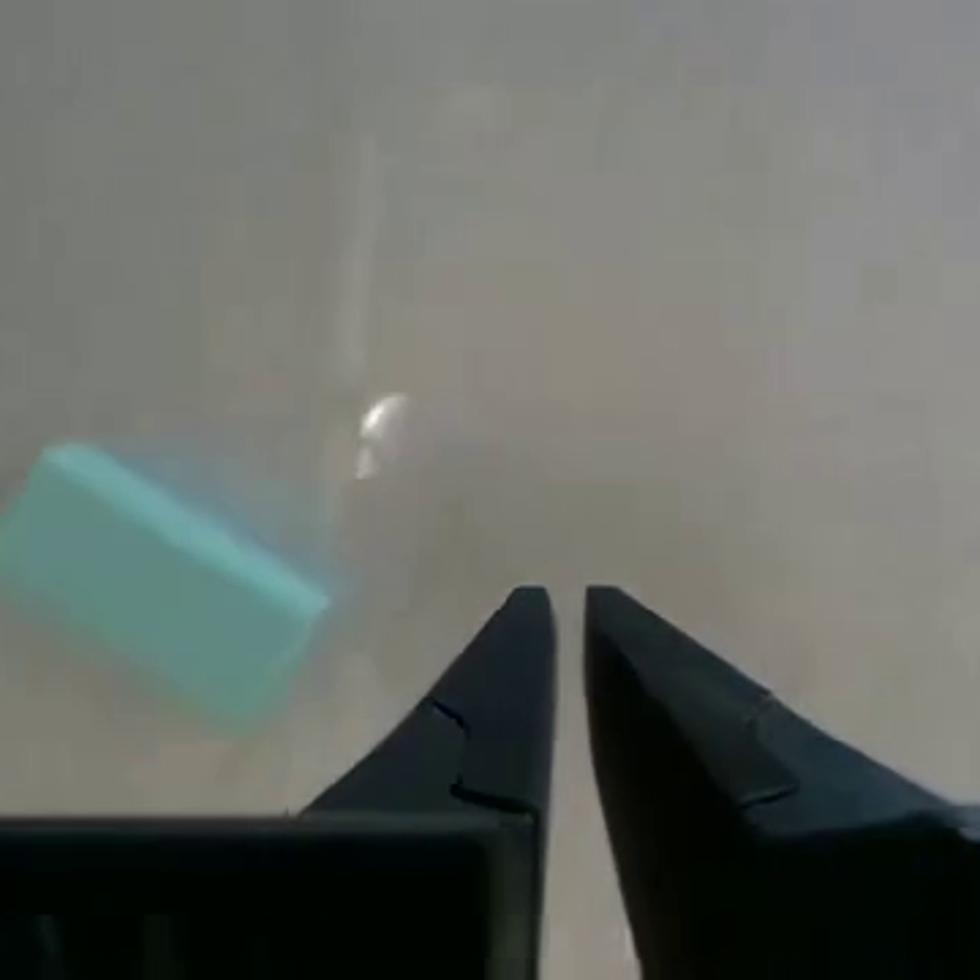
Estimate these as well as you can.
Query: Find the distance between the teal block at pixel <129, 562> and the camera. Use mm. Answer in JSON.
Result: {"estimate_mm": 171}
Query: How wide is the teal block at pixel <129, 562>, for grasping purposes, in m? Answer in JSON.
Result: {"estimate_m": 0.03}
